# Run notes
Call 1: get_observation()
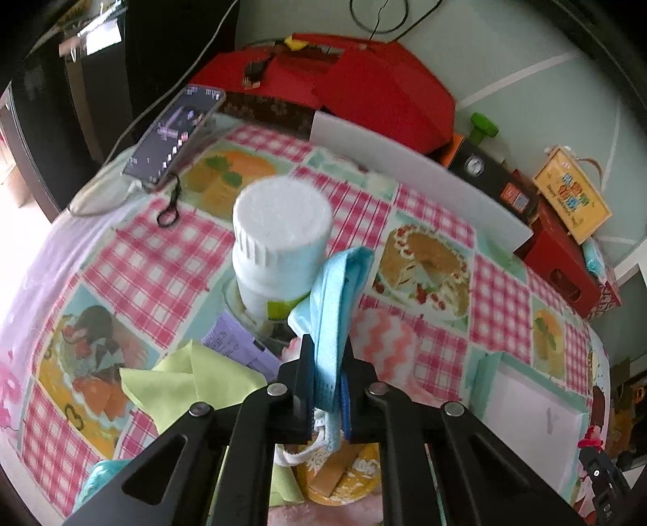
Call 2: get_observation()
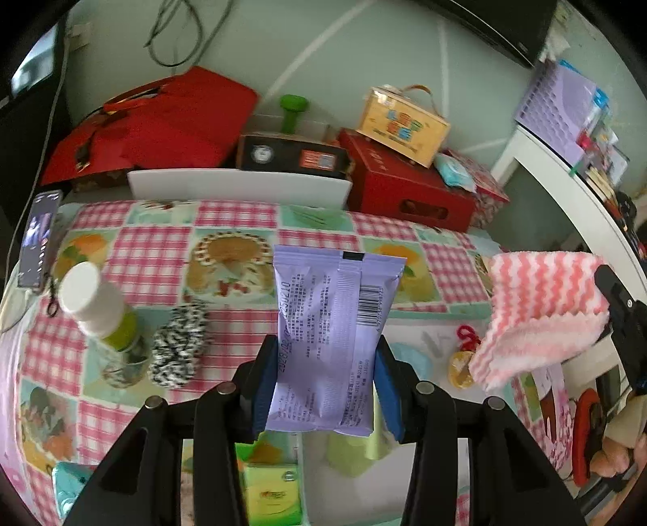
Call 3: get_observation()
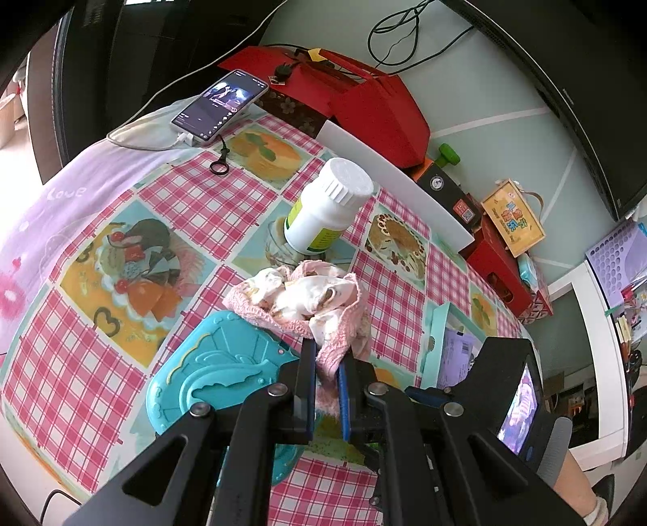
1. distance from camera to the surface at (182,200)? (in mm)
It's 220 millimeters away.
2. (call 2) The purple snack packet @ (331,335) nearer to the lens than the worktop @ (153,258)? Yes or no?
yes
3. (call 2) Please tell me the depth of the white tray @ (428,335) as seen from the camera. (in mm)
302 millimeters from the camera.
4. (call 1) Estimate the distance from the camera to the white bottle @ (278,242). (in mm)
Roughly 107 millimeters.
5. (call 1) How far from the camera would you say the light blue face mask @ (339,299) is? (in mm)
Somewhere near 96 millimeters.
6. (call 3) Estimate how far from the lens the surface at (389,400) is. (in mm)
It's roughly 71 millimeters from the lens.
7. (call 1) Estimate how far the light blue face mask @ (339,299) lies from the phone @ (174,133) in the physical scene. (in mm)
Around 296 millimeters.
